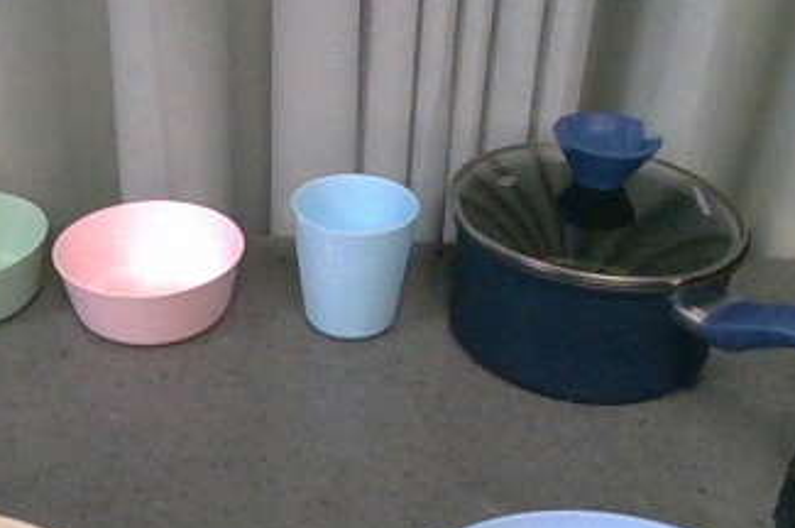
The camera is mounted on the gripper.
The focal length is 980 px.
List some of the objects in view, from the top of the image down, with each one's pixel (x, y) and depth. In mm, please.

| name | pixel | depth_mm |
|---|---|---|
| light blue cup | [353, 231] | 605 |
| pink bowl | [140, 272] | 637 |

